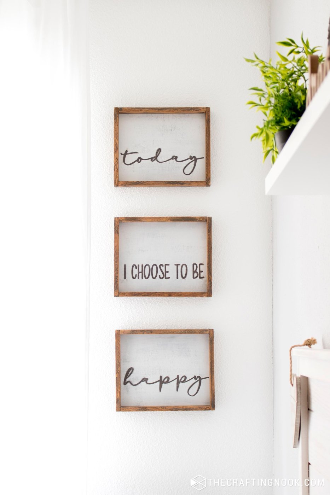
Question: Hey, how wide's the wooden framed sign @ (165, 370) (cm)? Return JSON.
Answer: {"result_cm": 28}

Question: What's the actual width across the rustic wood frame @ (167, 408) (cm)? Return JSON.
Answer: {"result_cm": 27}

